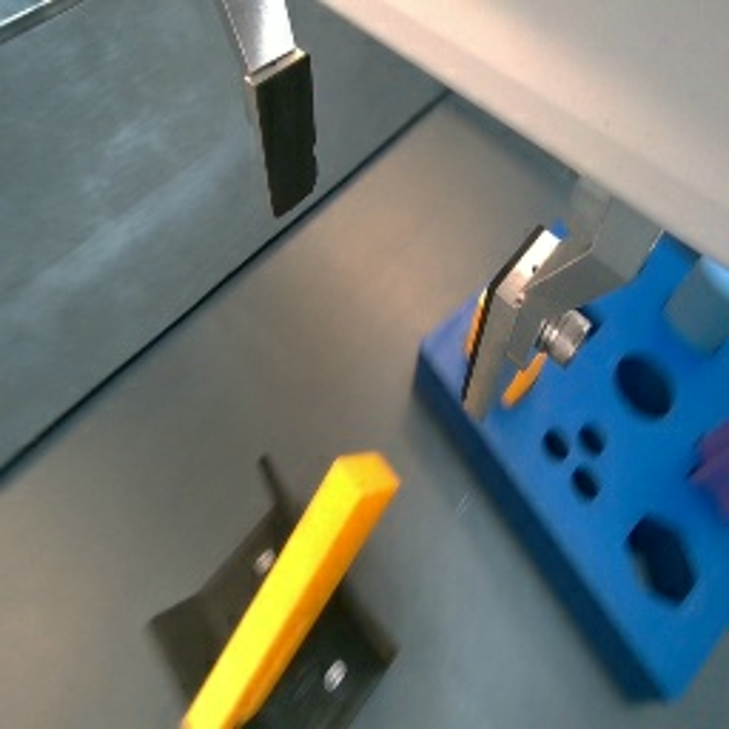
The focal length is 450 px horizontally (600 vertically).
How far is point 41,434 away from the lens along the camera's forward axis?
365 mm

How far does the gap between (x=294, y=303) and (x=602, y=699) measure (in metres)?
0.33

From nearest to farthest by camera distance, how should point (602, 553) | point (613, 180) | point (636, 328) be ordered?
point (613, 180) → point (602, 553) → point (636, 328)

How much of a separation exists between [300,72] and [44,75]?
0.34m

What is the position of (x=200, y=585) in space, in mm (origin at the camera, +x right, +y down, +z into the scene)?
(-114, 121, 323)

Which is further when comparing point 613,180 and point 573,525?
point 573,525

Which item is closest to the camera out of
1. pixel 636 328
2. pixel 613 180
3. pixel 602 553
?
pixel 613 180

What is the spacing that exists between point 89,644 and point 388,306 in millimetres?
309

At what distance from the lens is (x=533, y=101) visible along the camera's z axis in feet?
0.25

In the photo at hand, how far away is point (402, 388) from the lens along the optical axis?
38.7 cm

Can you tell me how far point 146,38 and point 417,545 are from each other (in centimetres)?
39.3

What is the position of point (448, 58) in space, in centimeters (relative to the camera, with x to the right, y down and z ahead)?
(1.7, -4.3, 8.3)

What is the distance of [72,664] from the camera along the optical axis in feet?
0.99

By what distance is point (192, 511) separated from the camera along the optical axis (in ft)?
1.13

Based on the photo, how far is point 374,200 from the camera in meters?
0.47

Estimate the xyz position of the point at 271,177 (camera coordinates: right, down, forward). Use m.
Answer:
(-0.028, -0.047, 0.148)

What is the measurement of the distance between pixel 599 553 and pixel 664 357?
13.8 centimetres

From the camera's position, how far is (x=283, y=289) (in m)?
0.43

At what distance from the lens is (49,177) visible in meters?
0.36

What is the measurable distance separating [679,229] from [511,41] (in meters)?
0.04

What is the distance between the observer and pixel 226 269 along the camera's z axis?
1.387 feet

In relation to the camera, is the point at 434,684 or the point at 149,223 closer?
the point at 434,684

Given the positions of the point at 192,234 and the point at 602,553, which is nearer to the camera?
the point at 602,553
